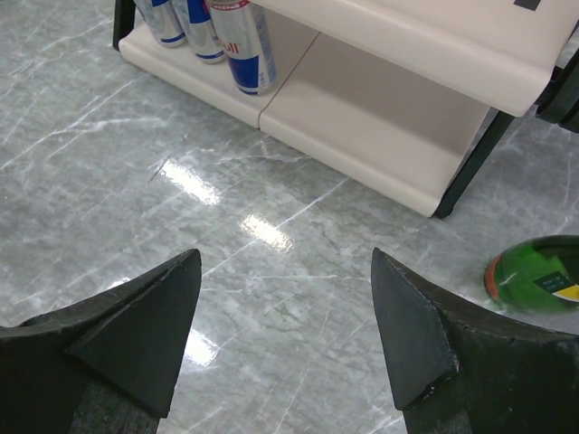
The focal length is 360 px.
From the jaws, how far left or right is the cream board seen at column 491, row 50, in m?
I'd say 0.112 meters right.
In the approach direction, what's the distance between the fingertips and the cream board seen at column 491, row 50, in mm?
The cream board seen at column 491, row 50: 114 millimeters.
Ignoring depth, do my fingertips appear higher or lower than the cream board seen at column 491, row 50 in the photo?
In the photo, the fingertips appear lower than the cream board seen at column 491, row 50.
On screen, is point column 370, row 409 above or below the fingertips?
Point column 370, row 409 appears below the fingertips in the camera image.
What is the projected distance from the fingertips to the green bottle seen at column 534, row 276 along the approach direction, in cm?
6.7 centimeters from the fingertips.
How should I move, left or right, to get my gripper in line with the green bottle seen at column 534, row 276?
Should be right.
